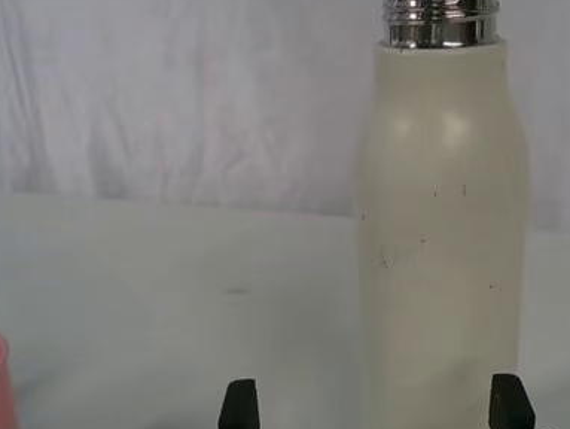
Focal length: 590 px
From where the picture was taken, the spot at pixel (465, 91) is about 18.6 centimeters away.
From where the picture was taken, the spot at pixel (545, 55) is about 52.6 centimeters away.
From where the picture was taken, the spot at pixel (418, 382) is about 21.8 centimeters away.
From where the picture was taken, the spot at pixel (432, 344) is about 21.0 centimeters away.
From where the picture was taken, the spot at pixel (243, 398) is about 16.4 centimeters away.
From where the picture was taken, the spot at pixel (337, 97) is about 62.1 centimeters away.
